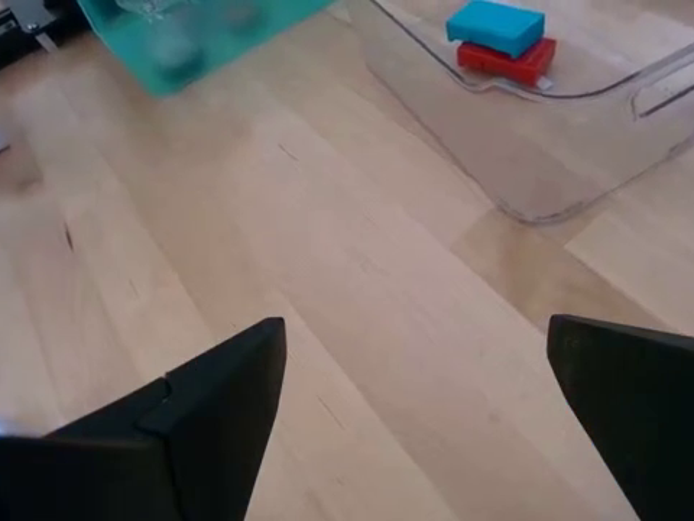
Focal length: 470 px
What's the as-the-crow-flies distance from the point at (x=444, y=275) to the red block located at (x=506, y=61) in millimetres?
166 mm
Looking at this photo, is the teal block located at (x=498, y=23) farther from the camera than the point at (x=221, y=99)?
No
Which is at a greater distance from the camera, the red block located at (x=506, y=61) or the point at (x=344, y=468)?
The red block located at (x=506, y=61)
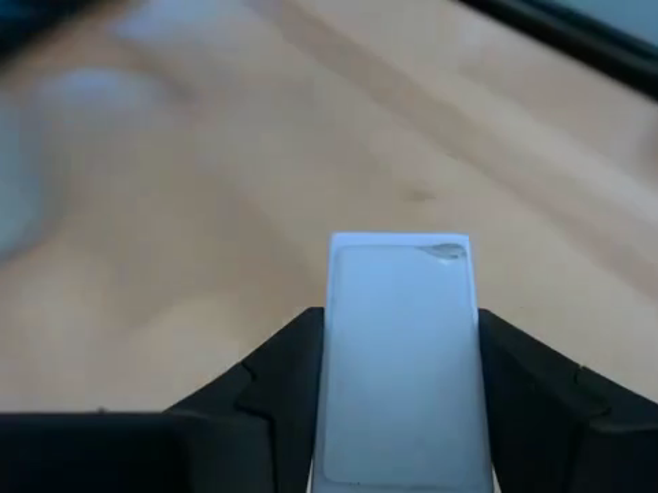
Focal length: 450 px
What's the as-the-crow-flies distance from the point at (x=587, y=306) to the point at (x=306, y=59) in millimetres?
224 mm
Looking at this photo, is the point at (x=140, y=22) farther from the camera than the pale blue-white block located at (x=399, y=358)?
Yes
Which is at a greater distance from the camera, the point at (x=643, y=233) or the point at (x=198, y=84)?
The point at (x=198, y=84)
